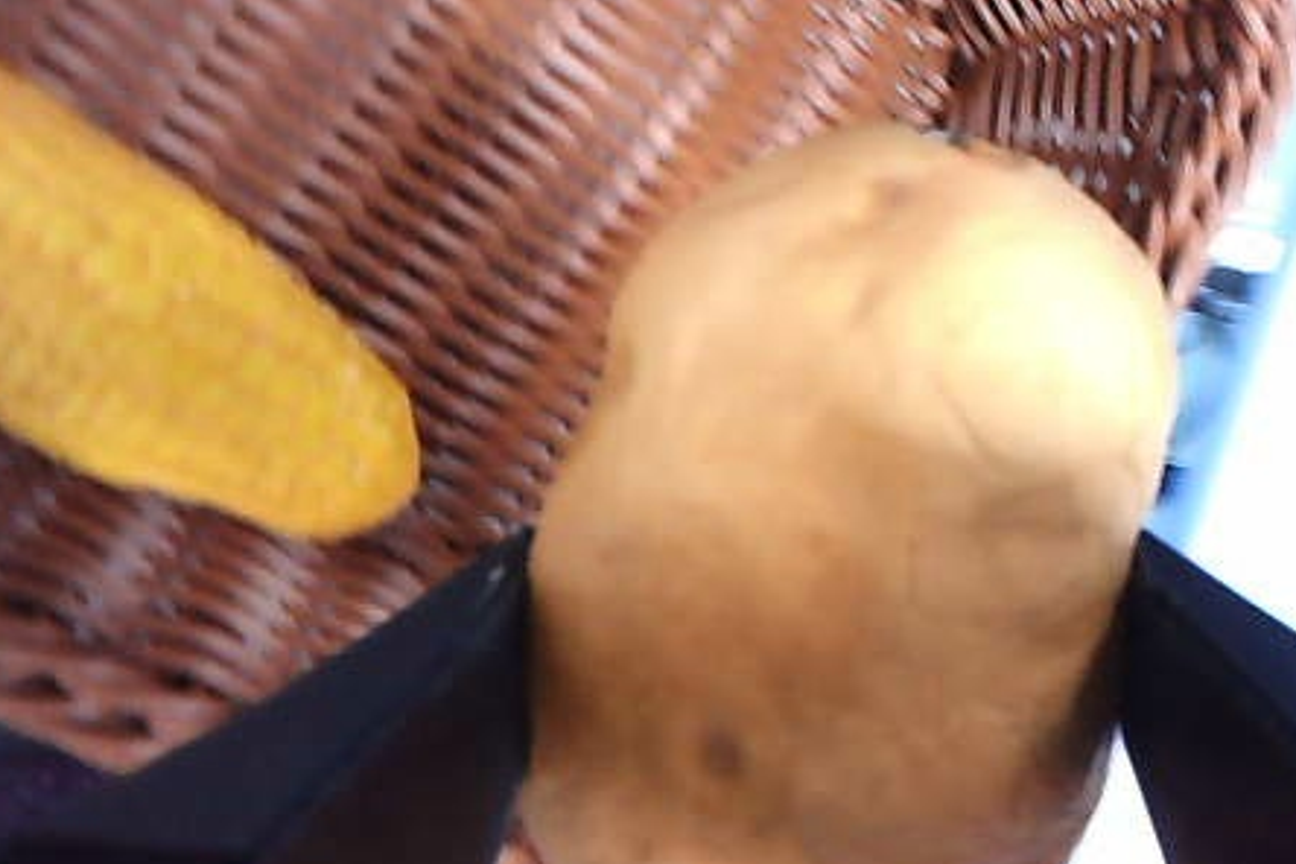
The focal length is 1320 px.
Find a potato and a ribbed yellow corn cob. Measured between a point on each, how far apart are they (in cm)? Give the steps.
Potato: pixel (845, 506), depth ~ 10.6 cm
Ribbed yellow corn cob: pixel (65, 287), depth ~ 21.0 cm
Offset in the image plane ~ 12.3 cm
Depth offset = 21.0 - 10.6 = 10.4 cm
Total distance = sqrt(offset in the image plane**2 + depth offset**2) = sqrt(12.3**2 + 10.4**2) = 16.1 cm
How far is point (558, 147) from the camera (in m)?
0.270
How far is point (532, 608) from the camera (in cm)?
12.1
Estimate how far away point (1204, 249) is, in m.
0.259
